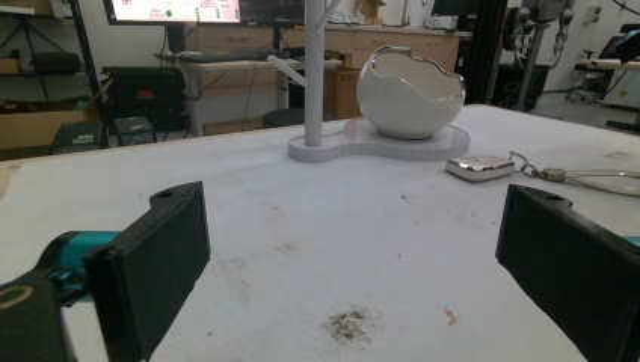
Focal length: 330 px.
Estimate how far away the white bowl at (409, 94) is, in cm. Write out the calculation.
Actual size: about 12.6 cm
Edge pixels: (360, 72), (451, 120)
Size in the image = sqrt((451 - 360)^2 + (120 - 72)^2) = 103 px
Depth = focal length * actual size / size in the image = 330 * 12.6 / 103 = 40.4 cm
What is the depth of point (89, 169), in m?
0.333
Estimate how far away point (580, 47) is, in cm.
421.3
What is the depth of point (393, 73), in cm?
45.2
